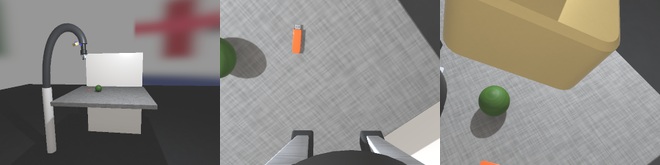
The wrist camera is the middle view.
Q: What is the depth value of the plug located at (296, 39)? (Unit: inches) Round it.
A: 16
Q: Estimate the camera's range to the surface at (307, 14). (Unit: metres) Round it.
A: 0.40
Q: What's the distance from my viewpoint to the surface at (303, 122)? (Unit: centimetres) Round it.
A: 47
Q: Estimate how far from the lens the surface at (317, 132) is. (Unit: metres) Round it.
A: 0.48
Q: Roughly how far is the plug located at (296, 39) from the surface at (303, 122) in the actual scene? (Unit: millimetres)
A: 151
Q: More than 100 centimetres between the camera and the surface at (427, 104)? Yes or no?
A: no
